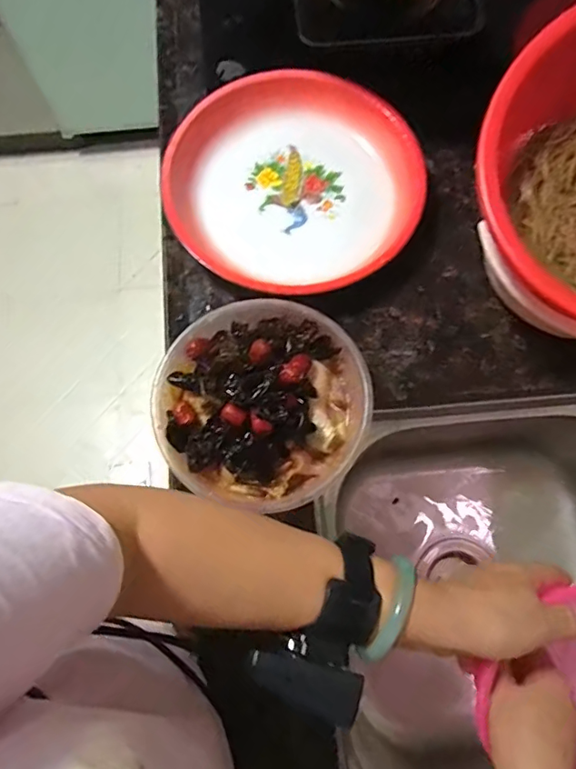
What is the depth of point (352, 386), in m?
0.42
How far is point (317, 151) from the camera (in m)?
0.53
